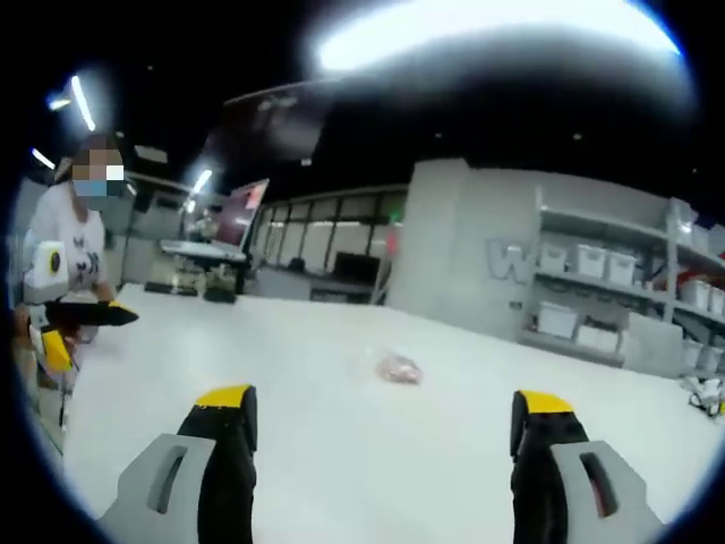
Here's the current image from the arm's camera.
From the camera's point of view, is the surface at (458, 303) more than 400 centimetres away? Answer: nope
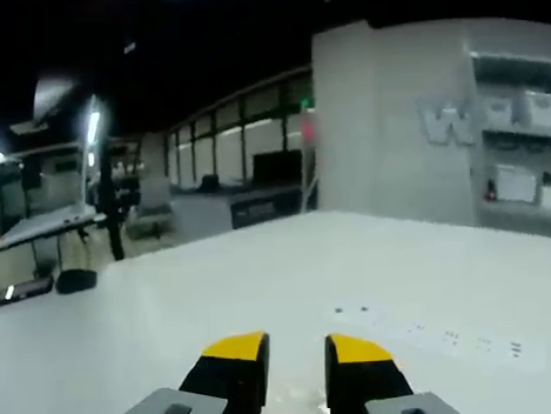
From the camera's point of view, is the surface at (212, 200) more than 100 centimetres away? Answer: yep
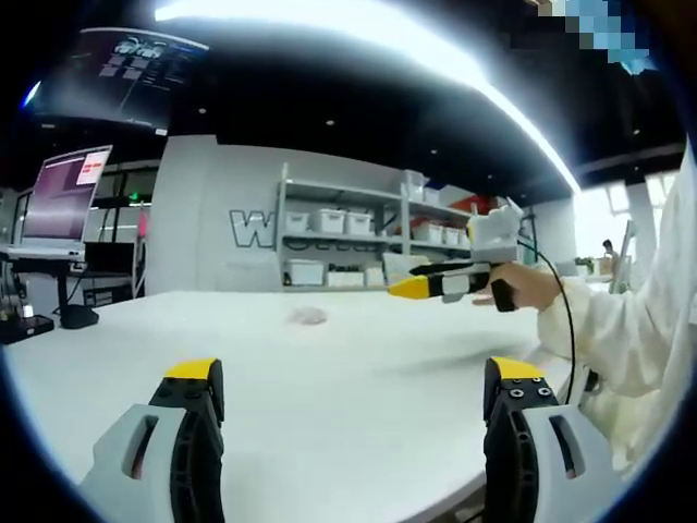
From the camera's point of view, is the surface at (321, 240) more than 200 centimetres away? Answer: yep
